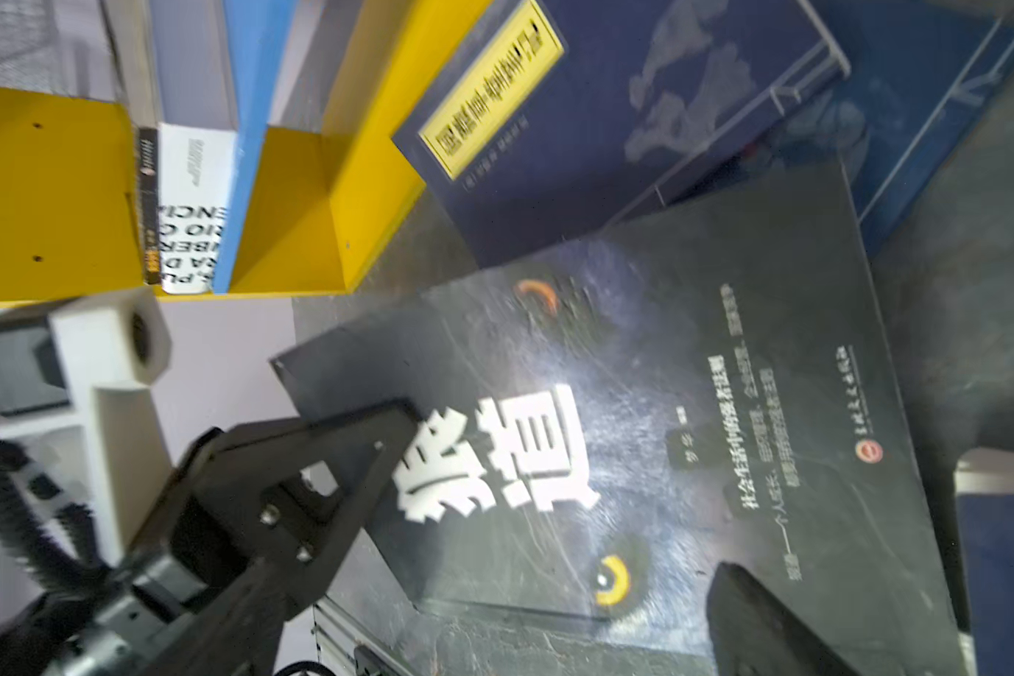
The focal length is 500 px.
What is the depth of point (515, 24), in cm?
23.8
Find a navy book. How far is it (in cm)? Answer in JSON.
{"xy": [935, 58], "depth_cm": 13.3}
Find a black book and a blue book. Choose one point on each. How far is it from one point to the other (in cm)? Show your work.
Black book: at (650, 389), depth: about 17.4 cm
Blue book: at (650, 40), depth: about 19.1 cm
Gap across the image: about 12.4 cm
Depth gap = 19.1 - 17.4 = 1.7 cm
Distance = sqrt(gap across the image^2 + depth gap^2) = sqrt(12.4^2 + 1.7^2) = 12.5 cm
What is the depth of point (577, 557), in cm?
19.7
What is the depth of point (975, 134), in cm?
14.2
